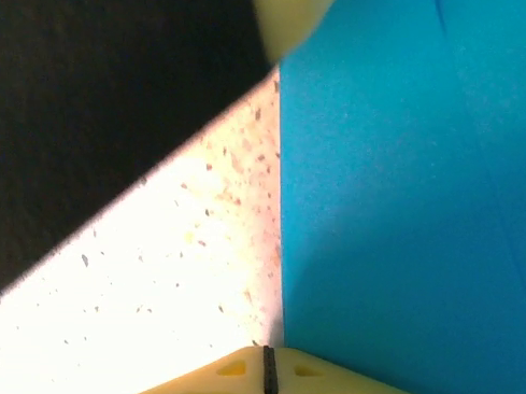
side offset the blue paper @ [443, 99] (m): right by 0.025
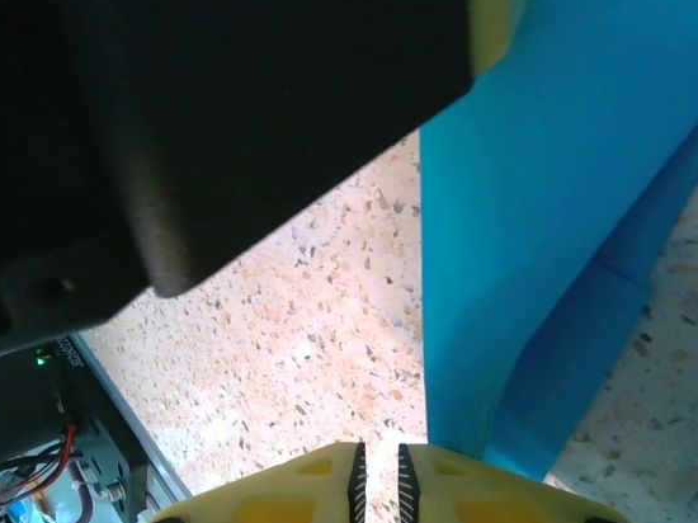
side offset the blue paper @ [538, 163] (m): right by 0.025
